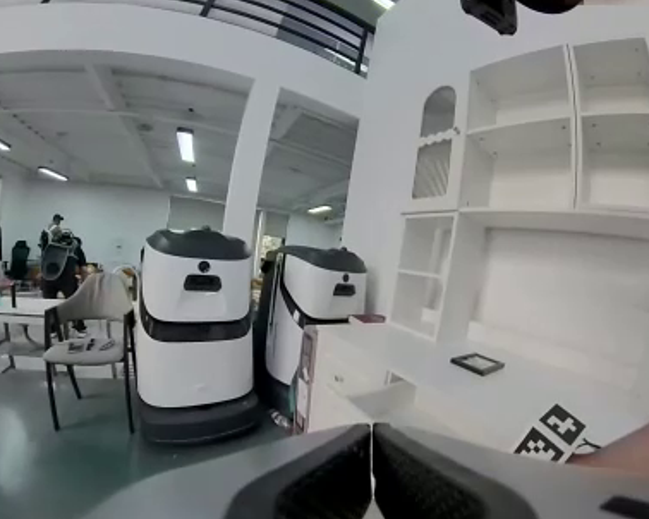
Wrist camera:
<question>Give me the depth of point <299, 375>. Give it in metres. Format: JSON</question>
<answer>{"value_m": 1.11}</answer>
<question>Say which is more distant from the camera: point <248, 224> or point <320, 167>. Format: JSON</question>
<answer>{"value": "point <320, 167>"}</answer>
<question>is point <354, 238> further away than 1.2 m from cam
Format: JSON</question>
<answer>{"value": true}</answer>
